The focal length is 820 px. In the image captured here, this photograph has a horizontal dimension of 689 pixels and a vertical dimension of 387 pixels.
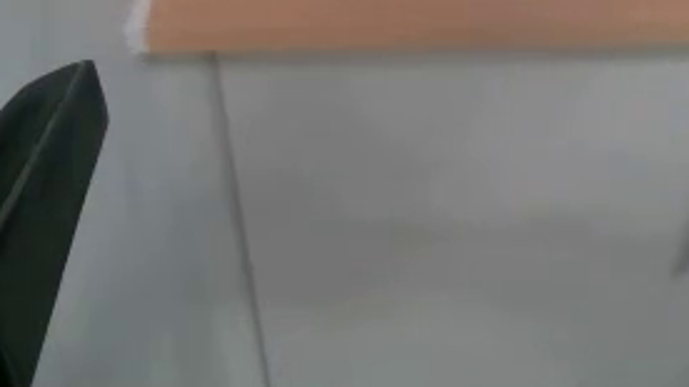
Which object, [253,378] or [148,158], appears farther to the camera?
[253,378]

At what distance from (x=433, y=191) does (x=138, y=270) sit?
201mm

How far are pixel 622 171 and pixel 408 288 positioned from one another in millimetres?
186

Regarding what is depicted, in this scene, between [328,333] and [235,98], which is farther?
[328,333]

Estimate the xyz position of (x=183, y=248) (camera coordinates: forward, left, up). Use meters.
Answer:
(0.528, 0.103, -0.035)

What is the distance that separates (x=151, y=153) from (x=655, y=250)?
36.9 centimetres

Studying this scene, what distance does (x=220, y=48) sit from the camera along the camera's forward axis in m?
0.43

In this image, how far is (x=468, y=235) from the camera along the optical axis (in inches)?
22.49

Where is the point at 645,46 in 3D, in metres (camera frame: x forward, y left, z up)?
(0.444, -0.170, 0.083)

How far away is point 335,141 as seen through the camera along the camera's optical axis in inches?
19.54

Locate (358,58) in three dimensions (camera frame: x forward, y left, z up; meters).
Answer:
(0.447, -0.008, 0.076)

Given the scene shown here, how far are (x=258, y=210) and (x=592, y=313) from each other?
11.46 inches

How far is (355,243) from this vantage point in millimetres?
576

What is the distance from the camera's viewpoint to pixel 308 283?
2.008 ft

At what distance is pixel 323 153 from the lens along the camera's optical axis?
504 millimetres

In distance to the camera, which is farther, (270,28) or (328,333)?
(328,333)

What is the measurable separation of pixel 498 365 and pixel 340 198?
0.27 meters

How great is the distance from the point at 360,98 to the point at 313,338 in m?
0.27

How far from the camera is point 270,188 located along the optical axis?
52.9 cm

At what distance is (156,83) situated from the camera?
0.45 meters

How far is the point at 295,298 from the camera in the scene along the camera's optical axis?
62.7 cm
